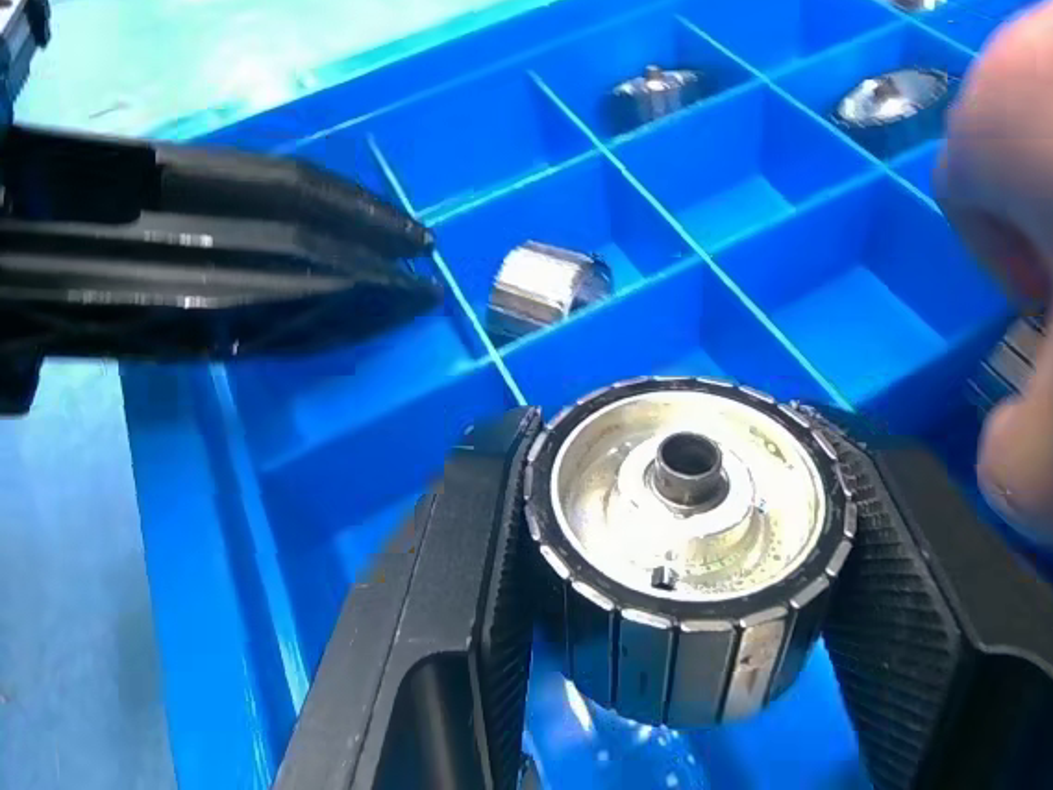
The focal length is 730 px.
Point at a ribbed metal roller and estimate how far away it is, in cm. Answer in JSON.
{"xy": [693, 511], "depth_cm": 7.5}
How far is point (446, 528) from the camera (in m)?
0.071
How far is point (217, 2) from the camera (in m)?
0.375
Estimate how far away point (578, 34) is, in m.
0.214
